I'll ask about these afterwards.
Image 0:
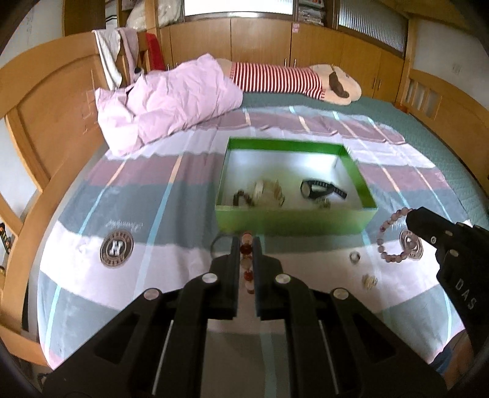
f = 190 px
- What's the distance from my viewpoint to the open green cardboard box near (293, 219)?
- 28.6 cm.
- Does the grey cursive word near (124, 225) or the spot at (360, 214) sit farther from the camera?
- The grey cursive word near (124, 225).
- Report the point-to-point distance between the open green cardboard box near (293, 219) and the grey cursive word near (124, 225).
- 32.8 cm.
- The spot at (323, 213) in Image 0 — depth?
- 27.3 cm.
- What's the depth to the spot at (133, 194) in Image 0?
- 38.7 cm.
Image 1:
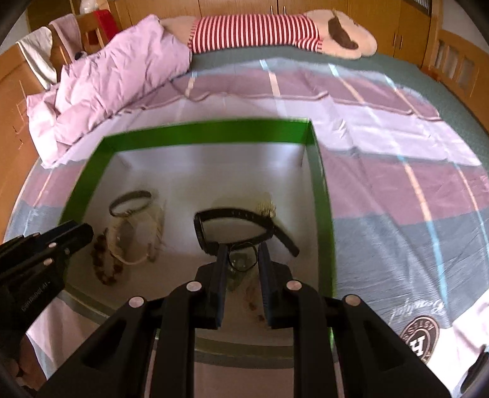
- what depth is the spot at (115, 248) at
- 17.1 cm.
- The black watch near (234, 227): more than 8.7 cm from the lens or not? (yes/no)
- Yes.
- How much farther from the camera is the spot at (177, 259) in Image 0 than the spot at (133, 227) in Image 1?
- 8.3 cm.
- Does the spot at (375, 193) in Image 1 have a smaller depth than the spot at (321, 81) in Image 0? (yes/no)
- Yes.
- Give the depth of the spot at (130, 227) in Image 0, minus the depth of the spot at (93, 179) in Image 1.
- 12.2 cm.
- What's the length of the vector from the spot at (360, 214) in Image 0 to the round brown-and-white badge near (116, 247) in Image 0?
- 44.9 cm.
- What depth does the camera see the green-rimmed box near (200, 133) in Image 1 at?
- 20.9 cm.
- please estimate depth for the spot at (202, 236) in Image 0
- 31.9 cm.
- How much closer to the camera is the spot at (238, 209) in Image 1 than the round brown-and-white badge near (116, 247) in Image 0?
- 9.6 cm.
